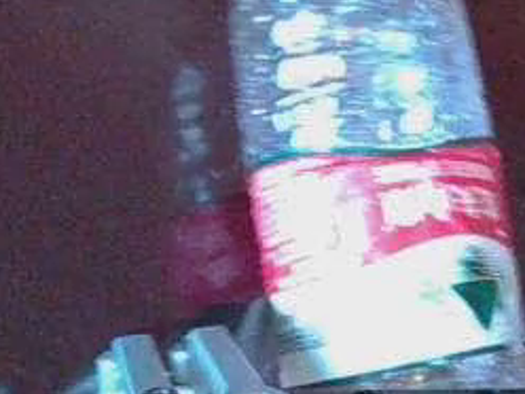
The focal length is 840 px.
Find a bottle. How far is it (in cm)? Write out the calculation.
Pixel: (371, 157)
Opposite edges: (247, 178), (492, 137)
Size in the image = √((492 − 247)² + (178 − 137)²) = 248 px
Real size ≈ 6.3 cm
Depth = focal length × real size / size in the image = 840 × 6.3 / 248 = 21.3 cm
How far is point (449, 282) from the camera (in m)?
0.18
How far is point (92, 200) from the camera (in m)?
0.21
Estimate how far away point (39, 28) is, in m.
0.21
